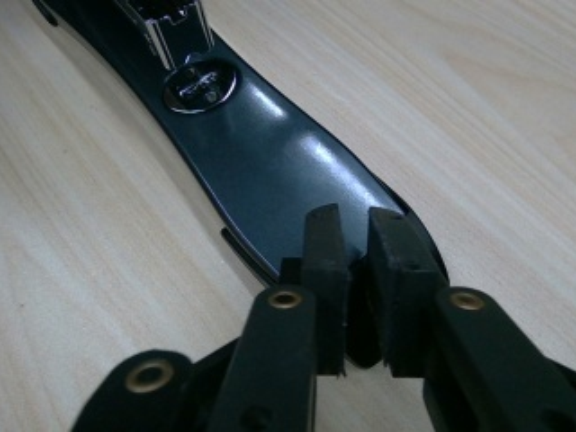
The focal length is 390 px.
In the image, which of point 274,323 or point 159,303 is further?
point 159,303

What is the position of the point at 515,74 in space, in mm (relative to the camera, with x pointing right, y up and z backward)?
(95, 59, -156)

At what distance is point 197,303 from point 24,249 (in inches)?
2.45

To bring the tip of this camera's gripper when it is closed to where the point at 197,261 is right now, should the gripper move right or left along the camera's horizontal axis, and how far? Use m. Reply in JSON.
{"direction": "left", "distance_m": 0.048}

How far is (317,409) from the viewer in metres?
0.11

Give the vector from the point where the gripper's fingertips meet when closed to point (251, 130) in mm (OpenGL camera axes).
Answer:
(-30, 35, -21)

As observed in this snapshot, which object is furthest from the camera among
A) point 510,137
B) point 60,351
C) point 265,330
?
point 510,137

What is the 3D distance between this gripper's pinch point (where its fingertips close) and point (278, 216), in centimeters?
2.3

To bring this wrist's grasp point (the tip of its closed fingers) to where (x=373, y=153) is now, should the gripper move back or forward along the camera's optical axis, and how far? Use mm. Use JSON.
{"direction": "forward", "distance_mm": 32}

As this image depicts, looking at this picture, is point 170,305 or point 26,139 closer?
point 170,305

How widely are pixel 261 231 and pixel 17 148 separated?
0.10 m

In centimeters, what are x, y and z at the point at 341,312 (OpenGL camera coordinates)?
(1.0, -1.8, -7.2)

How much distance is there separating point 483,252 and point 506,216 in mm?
17

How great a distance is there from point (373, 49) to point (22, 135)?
14.3 centimetres

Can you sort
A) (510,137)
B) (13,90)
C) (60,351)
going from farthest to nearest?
1. (13,90)
2. (510,137)
3. (60,351)

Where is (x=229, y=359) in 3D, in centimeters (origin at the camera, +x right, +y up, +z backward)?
(-1.0, -2.4, -6.6)

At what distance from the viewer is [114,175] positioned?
146mm

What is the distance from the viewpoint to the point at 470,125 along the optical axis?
0.15m

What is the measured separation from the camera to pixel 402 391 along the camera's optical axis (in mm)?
110

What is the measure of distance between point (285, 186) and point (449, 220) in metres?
0.06

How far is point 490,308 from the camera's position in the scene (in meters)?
0.06

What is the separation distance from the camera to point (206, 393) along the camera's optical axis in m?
0.06

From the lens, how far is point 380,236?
0.271 feet

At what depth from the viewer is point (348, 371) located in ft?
0.37

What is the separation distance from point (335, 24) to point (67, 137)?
0.393 feet

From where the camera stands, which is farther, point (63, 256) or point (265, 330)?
point (63, 256)

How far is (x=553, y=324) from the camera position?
0.377 ft
